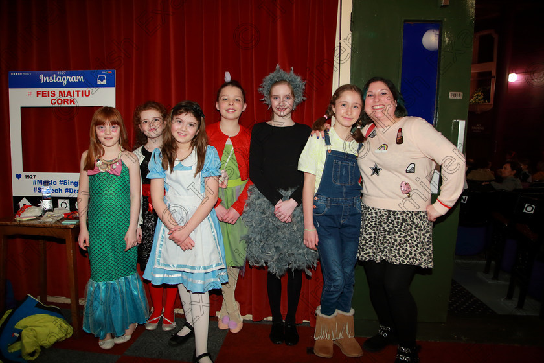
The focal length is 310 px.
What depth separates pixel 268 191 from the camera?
2.14 meters

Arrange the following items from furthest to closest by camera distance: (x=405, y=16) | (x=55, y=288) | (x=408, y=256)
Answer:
(x=55, y=288)
(x=405, y=16)
(x=408, y=256)

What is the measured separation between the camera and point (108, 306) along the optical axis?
2193 mm

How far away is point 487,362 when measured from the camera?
7.18 ft

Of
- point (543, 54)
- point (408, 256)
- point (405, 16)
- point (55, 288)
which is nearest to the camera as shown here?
point (408, 256)

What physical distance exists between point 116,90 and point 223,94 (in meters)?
1.14

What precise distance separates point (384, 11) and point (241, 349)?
2817 millimetres

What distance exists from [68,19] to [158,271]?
2.40 m

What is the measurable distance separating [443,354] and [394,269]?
2.88 ft

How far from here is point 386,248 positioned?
2025mm

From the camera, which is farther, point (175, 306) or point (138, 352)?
point (175, 306)

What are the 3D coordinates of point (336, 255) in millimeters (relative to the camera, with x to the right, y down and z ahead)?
(430, 495, 2051)

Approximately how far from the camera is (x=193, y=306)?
79.4 inches

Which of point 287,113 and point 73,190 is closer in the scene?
point 287,113

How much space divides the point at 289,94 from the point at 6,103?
2691 mm

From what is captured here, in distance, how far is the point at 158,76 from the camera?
266 centimetres

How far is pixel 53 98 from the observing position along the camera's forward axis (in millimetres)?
2807

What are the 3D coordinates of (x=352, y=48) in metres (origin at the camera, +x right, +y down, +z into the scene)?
(0.65, -1.07, 2.47)

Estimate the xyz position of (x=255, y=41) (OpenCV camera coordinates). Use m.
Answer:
(-0.14, -1.15, 2.53)

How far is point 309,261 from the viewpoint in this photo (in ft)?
7.16

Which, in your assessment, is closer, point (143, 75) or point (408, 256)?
point (408, 256)

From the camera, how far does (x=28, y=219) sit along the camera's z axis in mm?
2480

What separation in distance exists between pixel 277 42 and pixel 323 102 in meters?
0.61
